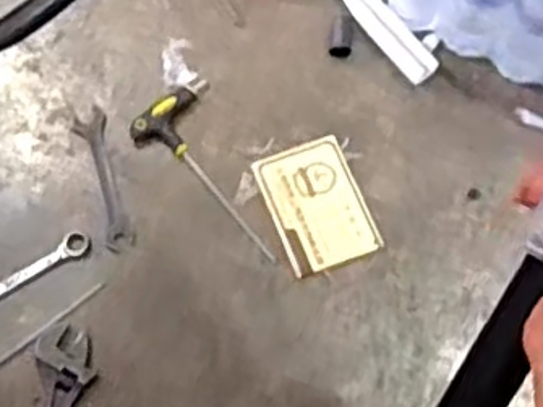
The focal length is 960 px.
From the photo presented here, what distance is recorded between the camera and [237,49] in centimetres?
105.4

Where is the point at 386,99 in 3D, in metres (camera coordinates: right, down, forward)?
(0.123, -0.111, 1.037)

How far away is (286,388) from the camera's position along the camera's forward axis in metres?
0.930

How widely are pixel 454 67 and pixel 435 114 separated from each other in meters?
0.081

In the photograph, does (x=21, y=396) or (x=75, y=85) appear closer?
(x=21, y=396)

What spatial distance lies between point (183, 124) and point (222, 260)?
0.504ft

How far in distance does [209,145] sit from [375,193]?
7.03 inches

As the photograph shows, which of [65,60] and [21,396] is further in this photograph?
[65,60]

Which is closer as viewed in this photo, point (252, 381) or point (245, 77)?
point (252, 381)

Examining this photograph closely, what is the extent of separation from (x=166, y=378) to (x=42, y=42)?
39.3 centimetres

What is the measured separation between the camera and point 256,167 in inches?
39.31

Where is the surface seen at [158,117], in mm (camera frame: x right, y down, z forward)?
(-118, -90, 1000)

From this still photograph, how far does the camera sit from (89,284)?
95.7 centimetres

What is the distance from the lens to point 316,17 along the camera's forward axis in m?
1.069

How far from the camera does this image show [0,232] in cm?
97.2

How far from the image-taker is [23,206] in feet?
3.218

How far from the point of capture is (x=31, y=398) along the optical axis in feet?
2.978

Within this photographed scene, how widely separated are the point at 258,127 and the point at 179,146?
0.284ft

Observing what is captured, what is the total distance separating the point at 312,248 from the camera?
3.177 ft

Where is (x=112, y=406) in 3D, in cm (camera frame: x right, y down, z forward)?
(-15.3, 19.6, 92.5)

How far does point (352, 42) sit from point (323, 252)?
0.245 meters
